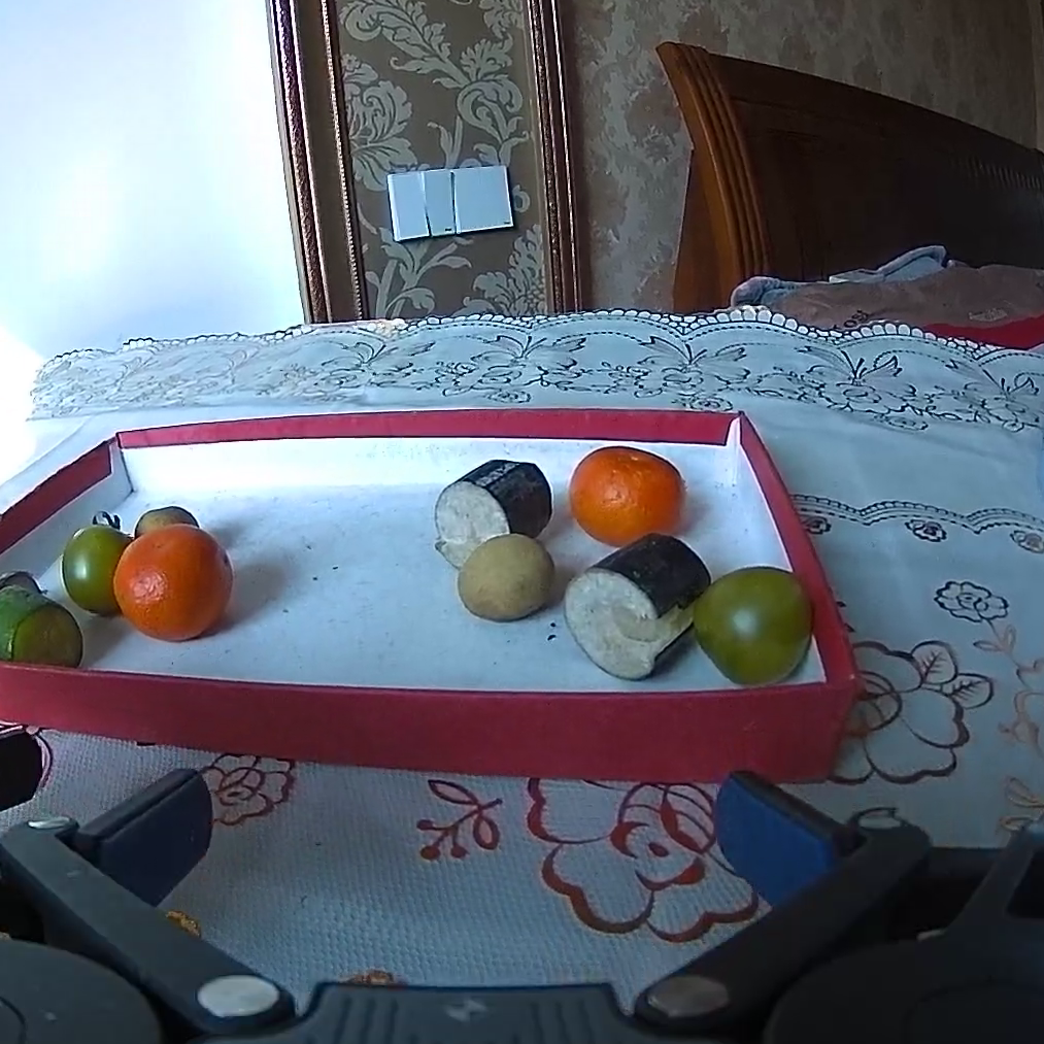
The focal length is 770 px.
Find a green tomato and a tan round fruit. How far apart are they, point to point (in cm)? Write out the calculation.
Green tomato: pixel (752, 625), depth ≈ 20.4 cm
Tan round fruit: pixel (505, 578), depth ≈ 24.3 cm
Difference across the image ≈ 6.9 cm
Depth difference = 24.3 - 20.4 = 3.9 cm
Distance = √(difference across the image² + depth difference²) = √(6.9² + 3.9²) = 7.9 cm
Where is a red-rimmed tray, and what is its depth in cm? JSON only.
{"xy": [384, 726], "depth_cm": 19.0}
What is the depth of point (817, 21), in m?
1.112
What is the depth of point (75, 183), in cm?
75.1
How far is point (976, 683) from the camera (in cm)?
20.1
